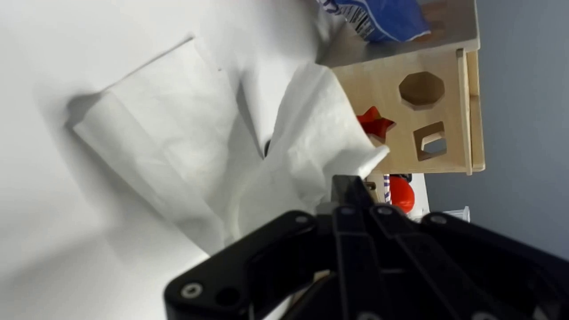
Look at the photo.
Q1. Checking: how far is the point at <140, 148> from the point at <242, 242>? Give it in metres. Answer in JSON.
A1. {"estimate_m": 0.071}

Q2. Please report the distance between the lens and the point at <470, 289>. Give it in metres. Answer in JSON.
A2. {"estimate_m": 0.077}

Q3. Do you think the point at <539, 40> or the point at <242, 242> is closer to the camera? Answer in JSON.
A3. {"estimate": "point at <242, 242>"}

Q4. What's the distance to the point at <184, 76> from the camera position? Give it in metres. Answer in JSON.
A4. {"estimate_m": 0.173}

Q5. How far does the point at <140, 148> lie from the point of view of this shot? Give it in metres. Answer in JSON.
A5. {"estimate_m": 0.144}

Q6. For this image, determine the depth of the point at <343, 273>. Give it in metres. Answer in JSON.
A6. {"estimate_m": 0.085}

Q7. How far away does the point at <26, 199> sit from the point where this was shot? Give it in metres. Answer in JSON.
A7. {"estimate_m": 0.109}

